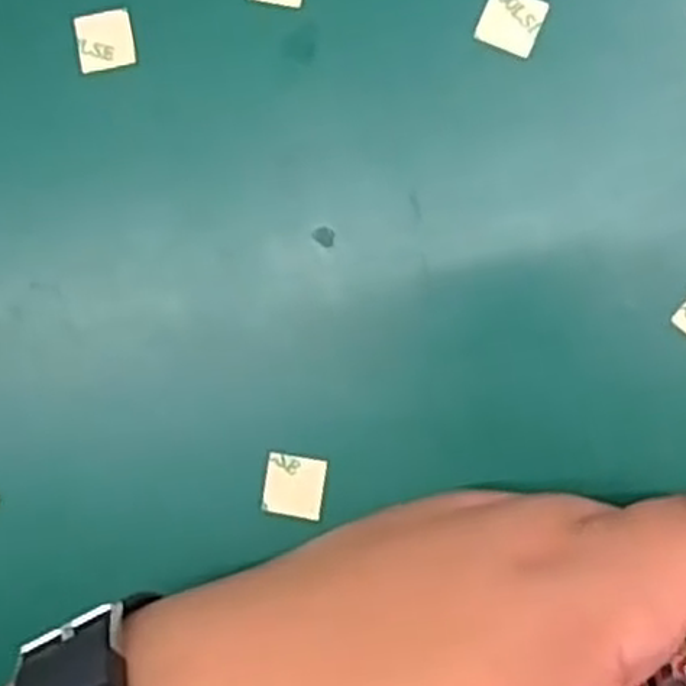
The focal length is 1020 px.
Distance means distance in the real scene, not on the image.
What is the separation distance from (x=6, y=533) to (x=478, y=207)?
6.06 inches

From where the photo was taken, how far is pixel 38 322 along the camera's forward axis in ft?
0.91

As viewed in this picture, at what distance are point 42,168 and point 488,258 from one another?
0.404 feet

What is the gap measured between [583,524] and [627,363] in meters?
0.06

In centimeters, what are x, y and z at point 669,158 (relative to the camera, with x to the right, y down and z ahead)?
(8.4, -4.8, 25.8)

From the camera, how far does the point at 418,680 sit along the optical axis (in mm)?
184

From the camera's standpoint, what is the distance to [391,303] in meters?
0.27

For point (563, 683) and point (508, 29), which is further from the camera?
point (508, 29)

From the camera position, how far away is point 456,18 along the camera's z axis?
262mm

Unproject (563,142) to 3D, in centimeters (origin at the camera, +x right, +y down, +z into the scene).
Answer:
(5.8, -5.3, 26.1)

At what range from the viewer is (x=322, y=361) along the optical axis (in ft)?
0.89

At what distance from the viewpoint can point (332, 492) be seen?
0.888ft

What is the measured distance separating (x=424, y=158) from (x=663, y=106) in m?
0.06

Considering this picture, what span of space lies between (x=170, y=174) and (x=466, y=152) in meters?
0.08

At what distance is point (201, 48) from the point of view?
27.0 centimetres

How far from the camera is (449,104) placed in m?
0.26

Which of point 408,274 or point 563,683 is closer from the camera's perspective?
point 563,683

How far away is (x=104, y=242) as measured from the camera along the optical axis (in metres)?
0.27

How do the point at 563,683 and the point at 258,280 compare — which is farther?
the point at 258,280

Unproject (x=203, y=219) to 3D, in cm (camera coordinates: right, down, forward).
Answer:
(-3.7, -3.3, 27.1)

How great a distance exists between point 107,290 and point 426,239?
3.42 inches
